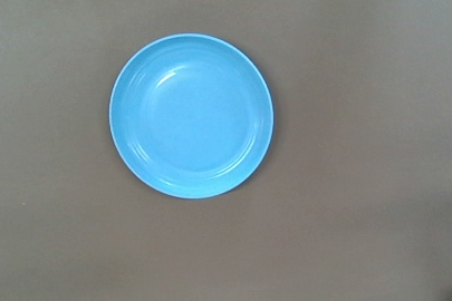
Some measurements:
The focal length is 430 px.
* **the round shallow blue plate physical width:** 20.1 centimeters
